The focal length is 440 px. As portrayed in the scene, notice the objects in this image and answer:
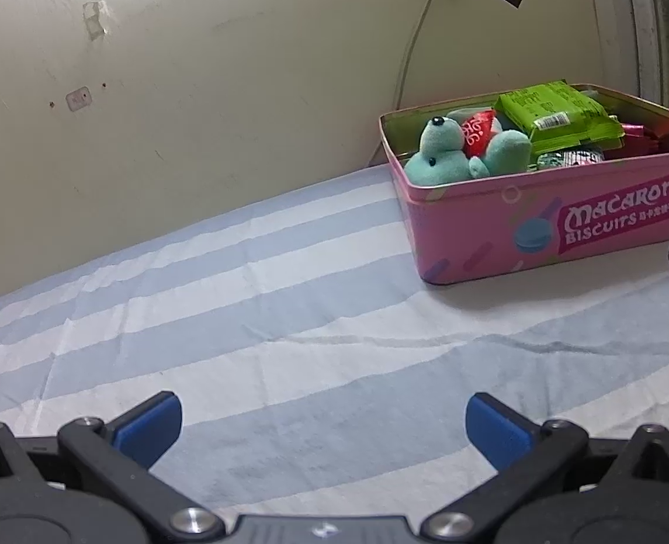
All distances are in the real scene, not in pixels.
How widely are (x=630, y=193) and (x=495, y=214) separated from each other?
10.6 centimetres

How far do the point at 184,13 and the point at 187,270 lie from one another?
1.029 ft

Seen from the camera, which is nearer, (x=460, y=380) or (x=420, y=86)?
(x=460, y=380)

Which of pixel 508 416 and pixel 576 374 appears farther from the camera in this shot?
pixel 576 374

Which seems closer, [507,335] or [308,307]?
[507,335]

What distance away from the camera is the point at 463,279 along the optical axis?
0.293 meters

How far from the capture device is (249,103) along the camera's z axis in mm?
507

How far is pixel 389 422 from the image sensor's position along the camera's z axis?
0.212 m

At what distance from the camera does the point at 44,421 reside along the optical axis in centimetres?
27.1

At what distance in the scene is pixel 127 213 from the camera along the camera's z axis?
541mm

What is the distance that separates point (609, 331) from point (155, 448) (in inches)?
9.47

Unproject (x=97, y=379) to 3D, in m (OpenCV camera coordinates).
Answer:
(-0.189, 0.084, 0.303)

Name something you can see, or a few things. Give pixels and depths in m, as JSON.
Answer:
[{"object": "green snack packet", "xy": [555, 111], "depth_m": 0.327}, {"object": "teal plush toy", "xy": [441, 152], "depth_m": 0.307}]

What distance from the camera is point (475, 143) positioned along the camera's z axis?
301mm

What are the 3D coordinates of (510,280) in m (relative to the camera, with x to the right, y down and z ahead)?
(0.122, 0.005, 0.283)

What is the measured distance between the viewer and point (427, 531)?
59mm

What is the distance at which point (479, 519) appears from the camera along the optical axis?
0.199 ft

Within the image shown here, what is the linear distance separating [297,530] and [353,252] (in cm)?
31.9
